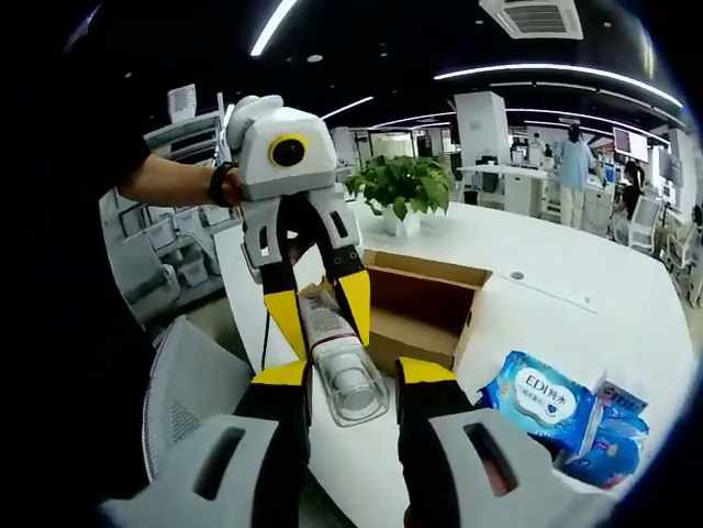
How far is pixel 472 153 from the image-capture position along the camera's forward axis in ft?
14.647

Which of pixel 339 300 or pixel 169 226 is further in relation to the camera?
pixel 169 226

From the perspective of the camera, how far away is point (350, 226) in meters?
0.169

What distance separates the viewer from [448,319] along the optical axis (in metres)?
0.394

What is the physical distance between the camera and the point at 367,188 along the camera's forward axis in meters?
0.753

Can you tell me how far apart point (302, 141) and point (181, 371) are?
301mm

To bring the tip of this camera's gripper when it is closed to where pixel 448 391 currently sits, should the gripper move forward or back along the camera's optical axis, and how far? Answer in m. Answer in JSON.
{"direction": "back", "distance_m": 0.055}

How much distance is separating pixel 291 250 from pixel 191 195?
187 millimetres

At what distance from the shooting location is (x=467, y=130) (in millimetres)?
4332

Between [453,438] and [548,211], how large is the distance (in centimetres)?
329.4

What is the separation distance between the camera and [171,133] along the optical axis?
59.59 inches

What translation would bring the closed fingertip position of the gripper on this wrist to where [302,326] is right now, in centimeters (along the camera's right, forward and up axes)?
(-4.2, 0.9, 1.5)

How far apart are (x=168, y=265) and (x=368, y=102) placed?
5.717 metres

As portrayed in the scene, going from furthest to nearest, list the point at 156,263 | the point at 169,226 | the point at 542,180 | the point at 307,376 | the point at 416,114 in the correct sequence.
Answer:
the point at 416,114 → the point at 542,180 → the point at 169,226 → the point at 156,263 → the point at 307,376

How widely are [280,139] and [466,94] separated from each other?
5999mm

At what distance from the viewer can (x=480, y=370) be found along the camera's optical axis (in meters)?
0.292

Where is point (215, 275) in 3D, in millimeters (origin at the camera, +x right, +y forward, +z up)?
(-1555, 2304, -174)

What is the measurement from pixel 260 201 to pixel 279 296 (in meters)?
0.080

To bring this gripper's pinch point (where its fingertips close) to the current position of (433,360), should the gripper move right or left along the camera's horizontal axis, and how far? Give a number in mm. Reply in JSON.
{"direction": "right", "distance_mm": 87}

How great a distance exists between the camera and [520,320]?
1.167 ft

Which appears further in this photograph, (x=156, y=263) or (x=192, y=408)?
(x=156, y=263)

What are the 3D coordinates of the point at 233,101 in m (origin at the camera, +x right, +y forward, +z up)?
(-2.222, 3.144, 2.951)

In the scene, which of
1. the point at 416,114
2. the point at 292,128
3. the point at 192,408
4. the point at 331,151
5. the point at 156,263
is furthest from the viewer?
the point at 416,114

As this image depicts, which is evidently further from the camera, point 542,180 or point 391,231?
point 542,180

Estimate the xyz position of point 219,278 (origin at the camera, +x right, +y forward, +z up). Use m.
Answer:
(-1.464, 2.238, -0.204)

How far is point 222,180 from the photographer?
0.752 feet

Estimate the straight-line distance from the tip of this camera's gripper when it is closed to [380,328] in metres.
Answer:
0.304
